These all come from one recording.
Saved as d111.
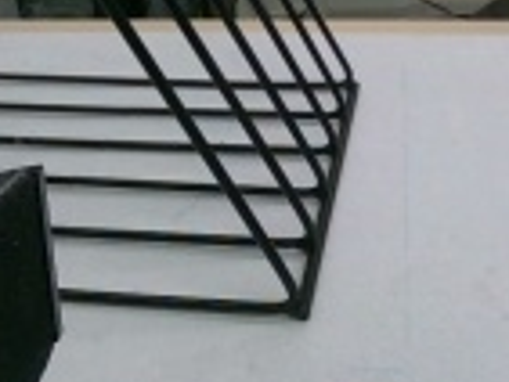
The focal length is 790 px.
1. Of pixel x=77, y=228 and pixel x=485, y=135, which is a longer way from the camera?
Pixel x=485, y=135
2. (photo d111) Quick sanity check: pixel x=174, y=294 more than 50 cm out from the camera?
No
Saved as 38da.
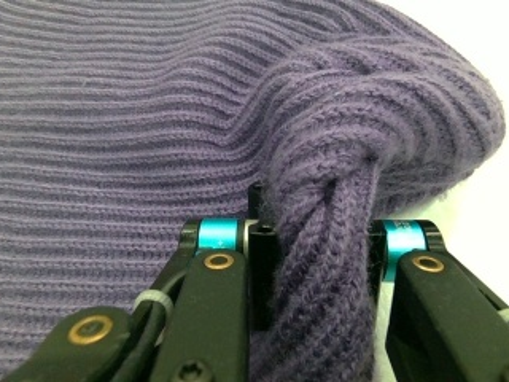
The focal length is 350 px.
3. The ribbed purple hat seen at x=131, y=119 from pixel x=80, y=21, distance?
9.5 cm
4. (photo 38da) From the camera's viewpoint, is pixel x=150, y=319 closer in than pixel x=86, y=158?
Yes
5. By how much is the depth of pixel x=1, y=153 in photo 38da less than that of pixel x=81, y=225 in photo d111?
16.0 cm
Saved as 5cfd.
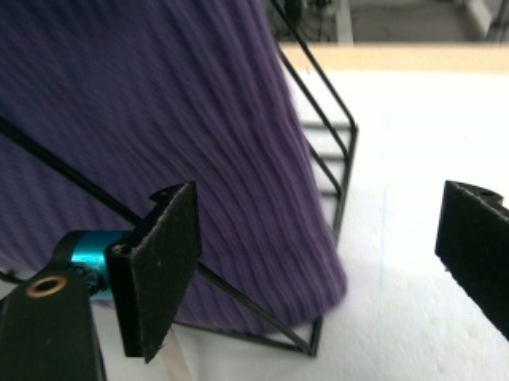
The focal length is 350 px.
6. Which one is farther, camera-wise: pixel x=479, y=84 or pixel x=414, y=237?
Pixel x=479, y=84
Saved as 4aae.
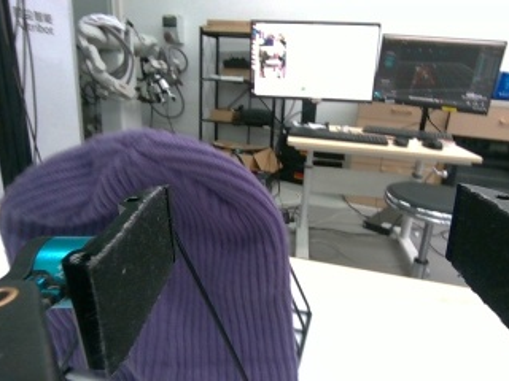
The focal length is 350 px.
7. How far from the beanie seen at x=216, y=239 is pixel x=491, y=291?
18.0 cm
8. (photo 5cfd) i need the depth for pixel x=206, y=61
8.2 cm
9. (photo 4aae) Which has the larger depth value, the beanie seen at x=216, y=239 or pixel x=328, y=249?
Pixel x=328, y=249
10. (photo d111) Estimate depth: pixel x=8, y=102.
36.7 cm
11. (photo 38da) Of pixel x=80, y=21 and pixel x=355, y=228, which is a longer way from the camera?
Pixel x=80, y=21
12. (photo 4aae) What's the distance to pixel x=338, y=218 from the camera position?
237.0 cm
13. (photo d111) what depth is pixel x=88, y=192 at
29.1 cm
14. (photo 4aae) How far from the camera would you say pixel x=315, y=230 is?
216.3 cm
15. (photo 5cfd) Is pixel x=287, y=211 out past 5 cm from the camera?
Yes
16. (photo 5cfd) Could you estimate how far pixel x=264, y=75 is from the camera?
8.7 cm
